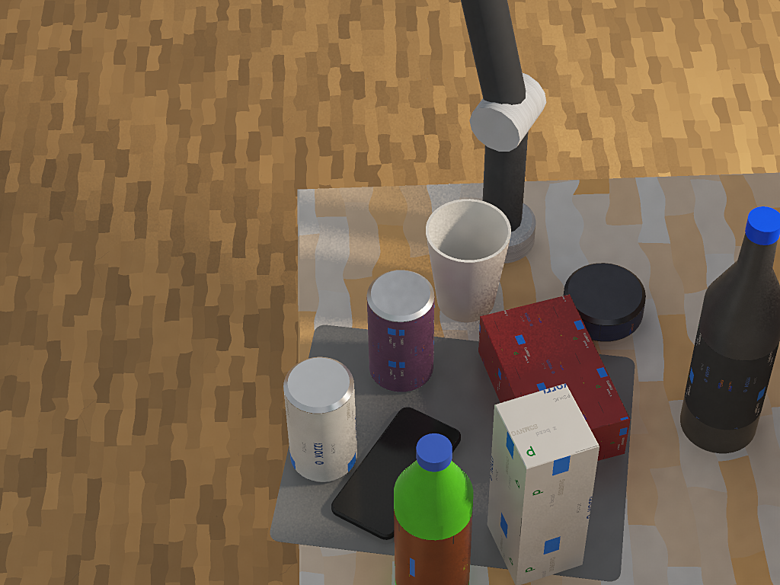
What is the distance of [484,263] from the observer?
171.6 cm

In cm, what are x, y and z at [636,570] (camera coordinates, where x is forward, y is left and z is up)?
(160.9, -23.1, -26.0)

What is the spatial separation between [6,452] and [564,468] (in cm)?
129.9

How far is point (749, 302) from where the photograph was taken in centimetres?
153.6

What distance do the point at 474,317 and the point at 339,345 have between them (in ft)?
0.476

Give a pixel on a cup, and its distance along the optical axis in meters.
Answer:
(467,241), 1.801 meters

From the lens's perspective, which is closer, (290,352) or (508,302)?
(508,302)

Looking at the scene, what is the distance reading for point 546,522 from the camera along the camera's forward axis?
5.015ft

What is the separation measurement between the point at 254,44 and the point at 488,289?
1471 mm

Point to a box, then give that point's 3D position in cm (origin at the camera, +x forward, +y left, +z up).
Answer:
(551, 359), at (169.5, -15.9, -6.7)

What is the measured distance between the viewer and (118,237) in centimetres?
282.2

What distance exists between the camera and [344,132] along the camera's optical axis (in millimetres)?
2974

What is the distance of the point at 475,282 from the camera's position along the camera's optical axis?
1.742 meters

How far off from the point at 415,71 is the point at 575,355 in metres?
1.453

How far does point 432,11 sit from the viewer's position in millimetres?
3176

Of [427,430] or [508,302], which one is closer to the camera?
[427,430]

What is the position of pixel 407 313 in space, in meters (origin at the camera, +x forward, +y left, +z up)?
(1.654, -0.017, -0.020)

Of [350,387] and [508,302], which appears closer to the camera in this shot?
[350,387]

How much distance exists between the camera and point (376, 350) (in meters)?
1.705
